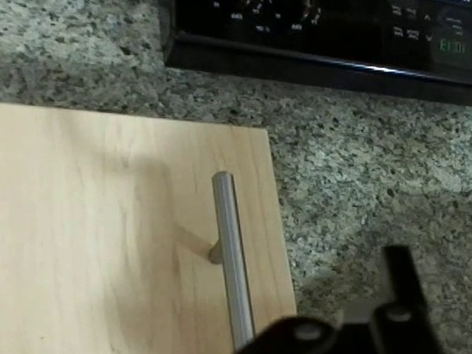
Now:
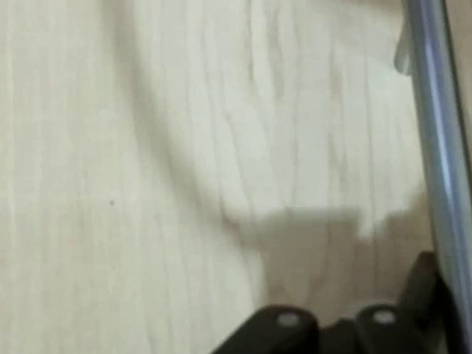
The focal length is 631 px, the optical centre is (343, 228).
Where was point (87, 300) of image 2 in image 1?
out of view
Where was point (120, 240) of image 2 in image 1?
out of view
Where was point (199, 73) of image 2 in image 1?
[94, 258]
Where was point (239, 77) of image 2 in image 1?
[119, 261]
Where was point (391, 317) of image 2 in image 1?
on the gripper
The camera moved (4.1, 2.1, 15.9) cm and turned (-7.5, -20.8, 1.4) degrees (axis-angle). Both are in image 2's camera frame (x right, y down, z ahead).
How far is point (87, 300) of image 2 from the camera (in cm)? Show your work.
Same point in image 1: out of view, so can't triangulate
Depth: about 17.5 cm
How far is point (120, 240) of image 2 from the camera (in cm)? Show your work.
Same point in image 1: out of view, so can't triangulate
Depth: about 18.1 cm
